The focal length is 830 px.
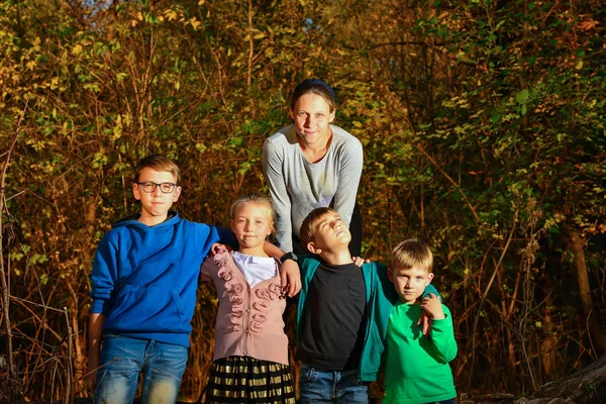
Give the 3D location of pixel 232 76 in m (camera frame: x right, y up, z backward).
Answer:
(-0.55, 0.99, -6.52)

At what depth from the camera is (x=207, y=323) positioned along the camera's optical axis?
679 cm

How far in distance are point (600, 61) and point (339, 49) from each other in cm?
191

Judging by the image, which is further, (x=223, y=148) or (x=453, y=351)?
(x=223, y=148)

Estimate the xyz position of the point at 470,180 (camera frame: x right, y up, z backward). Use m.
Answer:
(1.41, 0.18, -6.98)

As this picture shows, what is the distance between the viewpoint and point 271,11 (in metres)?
6.81

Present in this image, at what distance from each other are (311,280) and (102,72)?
3.26 meters

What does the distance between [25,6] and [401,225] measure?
356 centimetres

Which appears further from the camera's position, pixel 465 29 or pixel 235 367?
pixel 465 29

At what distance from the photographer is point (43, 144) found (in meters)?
5.96

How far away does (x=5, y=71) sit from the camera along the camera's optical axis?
6.18m

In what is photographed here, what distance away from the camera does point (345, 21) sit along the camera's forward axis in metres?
6.98

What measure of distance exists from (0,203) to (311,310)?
1277 mm

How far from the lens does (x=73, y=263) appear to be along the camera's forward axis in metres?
6.22

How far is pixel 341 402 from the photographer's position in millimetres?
3346

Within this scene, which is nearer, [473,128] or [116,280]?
[116,280]

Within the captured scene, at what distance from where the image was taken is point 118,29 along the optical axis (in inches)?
229

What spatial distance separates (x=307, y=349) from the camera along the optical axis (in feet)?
11.0

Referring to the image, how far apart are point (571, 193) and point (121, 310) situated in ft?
13.4

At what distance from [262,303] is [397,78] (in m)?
4.01

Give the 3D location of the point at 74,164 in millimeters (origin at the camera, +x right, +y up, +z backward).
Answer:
(-1691, 280, -6105)
